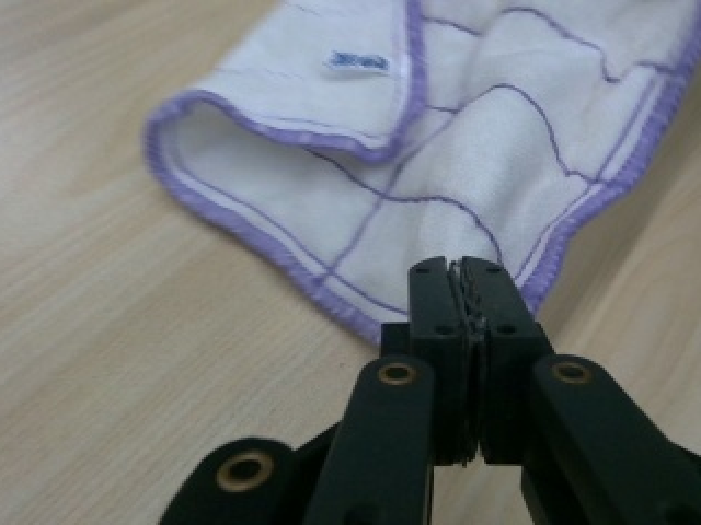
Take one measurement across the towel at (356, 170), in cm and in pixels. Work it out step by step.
Actual span ≈ 17.6 cm
Endpoints: (154, 170), (642, 170)
Apparent span = 642 - 154 = 488 px
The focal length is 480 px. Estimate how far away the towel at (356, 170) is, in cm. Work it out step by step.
Depth = focal length × actual span / apparent span = 480 × 17.6 / 488 = 17.3 cm
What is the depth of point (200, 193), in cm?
16.3
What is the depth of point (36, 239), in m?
0.153
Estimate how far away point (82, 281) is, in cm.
14.7
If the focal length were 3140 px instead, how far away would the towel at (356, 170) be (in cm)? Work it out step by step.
Depth = focal length × actual span / apparent span = 3140 × 17.6 / 488 = 113.2 cm
